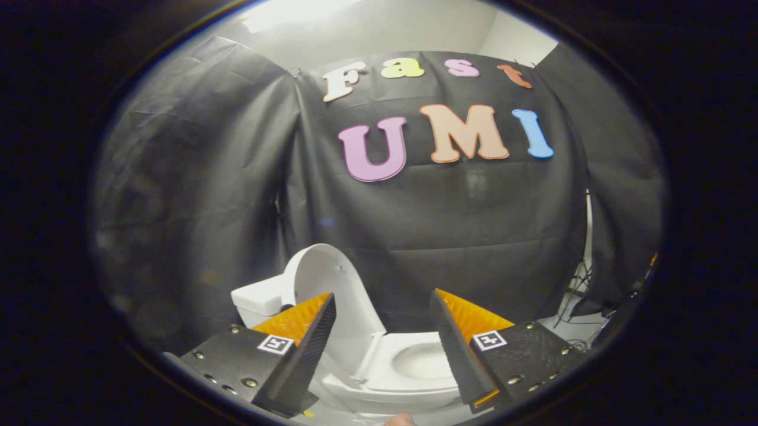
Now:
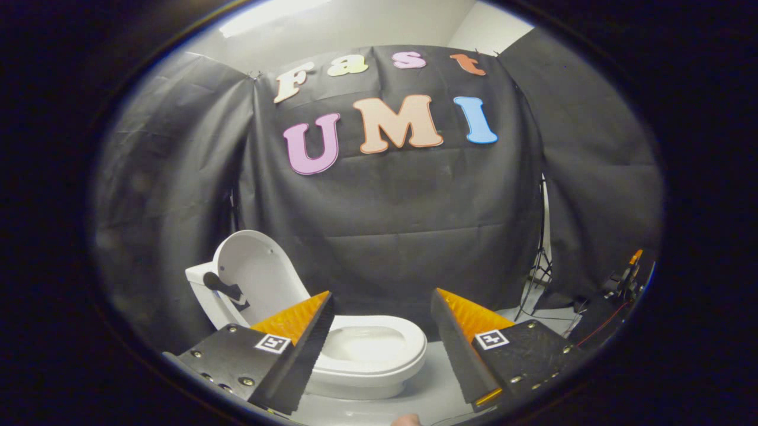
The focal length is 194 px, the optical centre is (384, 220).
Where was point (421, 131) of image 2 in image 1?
[489, 143]
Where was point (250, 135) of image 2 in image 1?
[298, 134]
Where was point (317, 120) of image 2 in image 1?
[380, 123]
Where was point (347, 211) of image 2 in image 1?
[417, 223]
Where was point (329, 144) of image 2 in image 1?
[395, 149]
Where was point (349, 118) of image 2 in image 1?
[413, 124]
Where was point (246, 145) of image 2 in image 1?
[294, 145]
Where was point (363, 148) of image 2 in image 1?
[435, 156]
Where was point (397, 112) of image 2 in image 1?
[464, 121]
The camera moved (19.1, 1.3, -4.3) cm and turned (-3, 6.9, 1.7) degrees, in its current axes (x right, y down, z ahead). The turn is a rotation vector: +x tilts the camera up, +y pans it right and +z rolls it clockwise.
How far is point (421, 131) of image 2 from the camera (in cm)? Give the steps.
Match in image 1: (489, 143)
Lens distortion: too large to triangulate
Depth ≈ 75.3 cm
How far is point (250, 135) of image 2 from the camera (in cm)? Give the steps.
Match in image 1: (298, 134)
Lens distortion: too large to triangulate
Depth ≈ 78.1 cm
